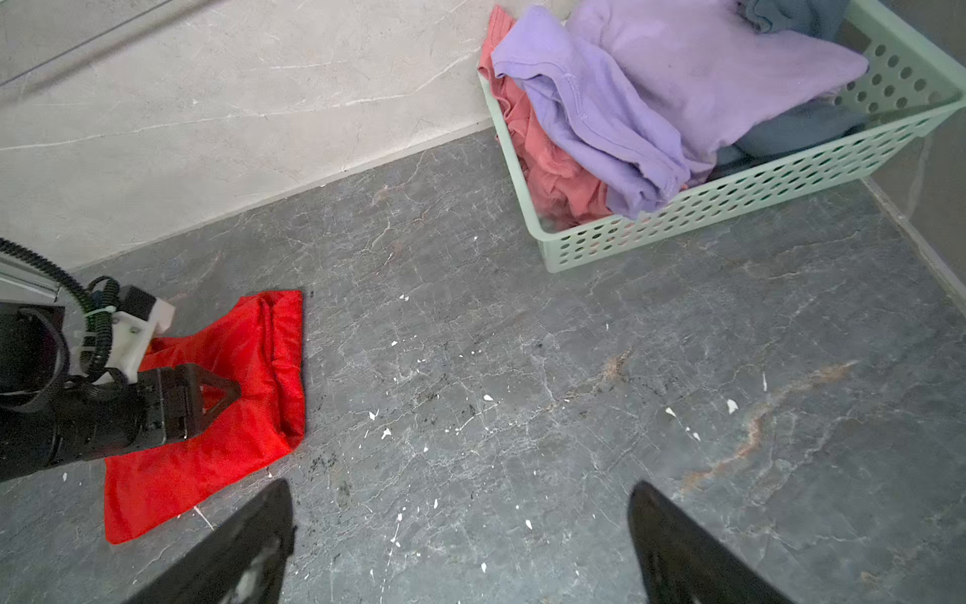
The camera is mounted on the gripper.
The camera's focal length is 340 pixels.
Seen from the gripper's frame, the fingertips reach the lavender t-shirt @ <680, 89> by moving 20.1 centimetres right, 11.1 centimetres up and 29.0 centimetres forward.
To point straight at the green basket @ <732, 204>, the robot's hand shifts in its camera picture up.
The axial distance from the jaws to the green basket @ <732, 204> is 25.4 centimetres.
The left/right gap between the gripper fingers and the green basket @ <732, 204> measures 25.4 centimetres right.
